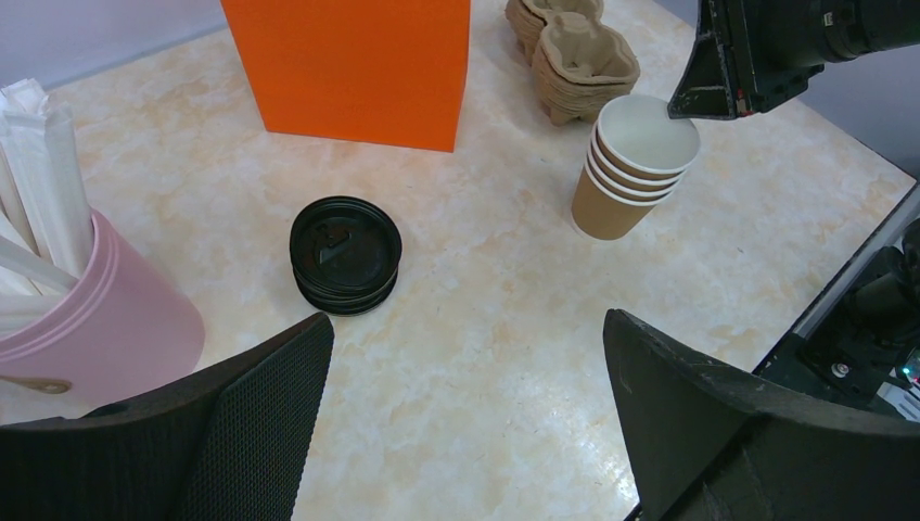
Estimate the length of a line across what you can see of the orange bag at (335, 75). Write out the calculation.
Real span ≈ 21.4 cm
Edge pixels: (247, 75), (465, 75)
Apparent span = 465 - 247 = 218 px
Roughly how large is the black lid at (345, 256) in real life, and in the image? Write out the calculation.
Real span ≈ 10.3 cm
Edge pixels: (345, 197), (345, 314)
Apparent span = 314 - 197 = 117 px
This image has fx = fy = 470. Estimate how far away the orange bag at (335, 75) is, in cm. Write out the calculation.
Distance from the camera = focal length * real span / apparent span = 470 * 21.4 / 218 = 46.1 cm
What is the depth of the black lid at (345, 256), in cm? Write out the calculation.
Distance from the camera = focal length * real span / apparent span = 470 * 10.3 / 117 = 41.4 cm
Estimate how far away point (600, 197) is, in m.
0.427
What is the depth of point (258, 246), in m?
0.452
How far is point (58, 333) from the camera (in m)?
0.259
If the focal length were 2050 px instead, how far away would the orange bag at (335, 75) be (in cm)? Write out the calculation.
Distance from the camera = focal length * real span / apparent span = 2050 * 21.4 / 218 = 201.2 cm
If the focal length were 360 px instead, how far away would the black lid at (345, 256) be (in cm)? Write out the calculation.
Distance from the camera = focal length * real span / apparent span = 360 * 10.3 / 117 = 31.7 cm
